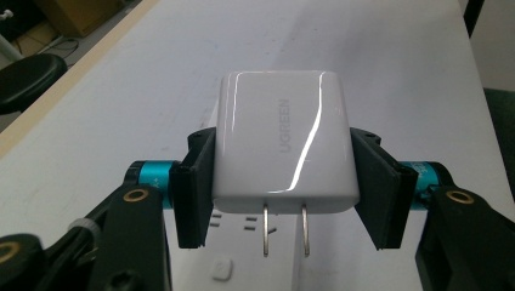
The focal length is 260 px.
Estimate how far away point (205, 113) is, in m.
0.297
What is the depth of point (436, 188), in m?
0.071
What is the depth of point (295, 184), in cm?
8.6
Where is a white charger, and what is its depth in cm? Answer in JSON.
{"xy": [284, 167], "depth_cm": 8.9}
